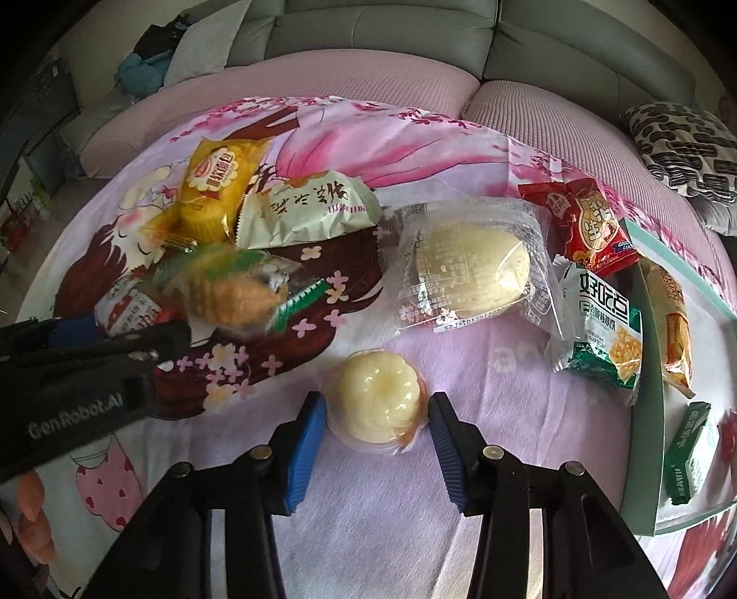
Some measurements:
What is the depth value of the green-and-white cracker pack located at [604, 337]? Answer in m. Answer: 0.106
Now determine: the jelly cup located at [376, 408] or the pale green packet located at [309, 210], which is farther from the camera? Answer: pale green packet
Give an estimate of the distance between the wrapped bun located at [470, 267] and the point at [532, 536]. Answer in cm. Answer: 13.0
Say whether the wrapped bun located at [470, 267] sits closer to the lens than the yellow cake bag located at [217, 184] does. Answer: yes
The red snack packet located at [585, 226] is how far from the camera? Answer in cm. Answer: 12.8
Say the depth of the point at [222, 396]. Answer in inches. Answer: 4.7
